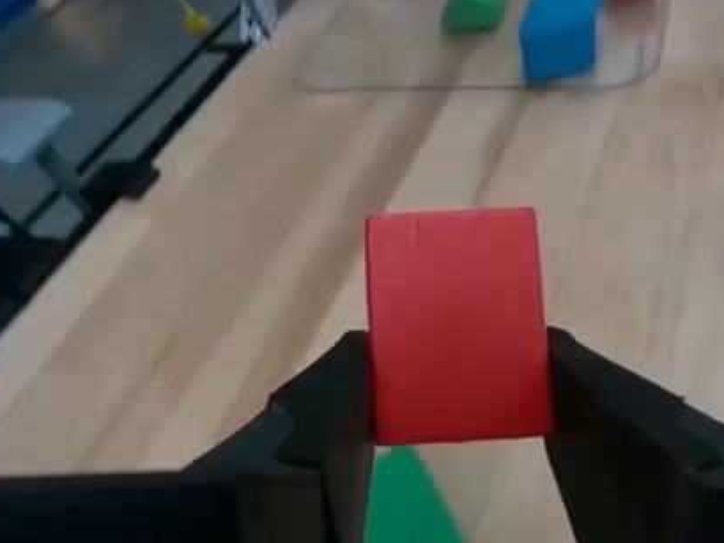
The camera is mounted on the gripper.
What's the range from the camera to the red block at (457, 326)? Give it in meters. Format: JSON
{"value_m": 0.095}
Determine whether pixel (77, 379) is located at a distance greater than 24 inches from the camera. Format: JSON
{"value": false}
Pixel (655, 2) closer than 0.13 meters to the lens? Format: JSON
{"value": false}
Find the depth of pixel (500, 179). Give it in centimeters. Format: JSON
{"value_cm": 27.8}
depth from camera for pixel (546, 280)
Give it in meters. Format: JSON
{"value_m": 0.234}
